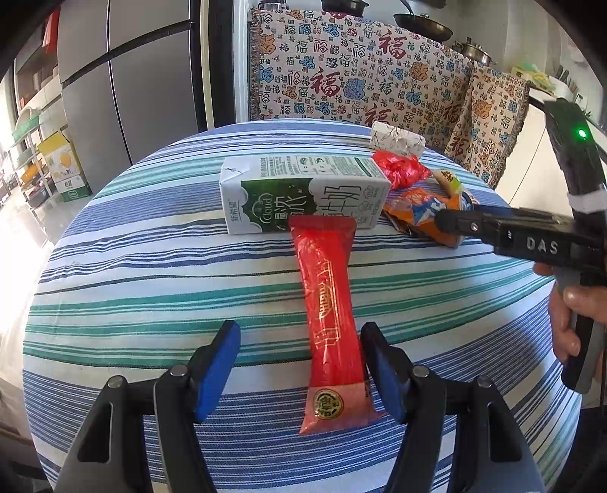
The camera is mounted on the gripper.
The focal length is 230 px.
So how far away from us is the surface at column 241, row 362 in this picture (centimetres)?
11.4
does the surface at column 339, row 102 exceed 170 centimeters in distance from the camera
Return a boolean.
False
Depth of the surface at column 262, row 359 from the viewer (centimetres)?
11.6
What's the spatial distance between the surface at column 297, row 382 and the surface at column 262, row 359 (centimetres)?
2.2
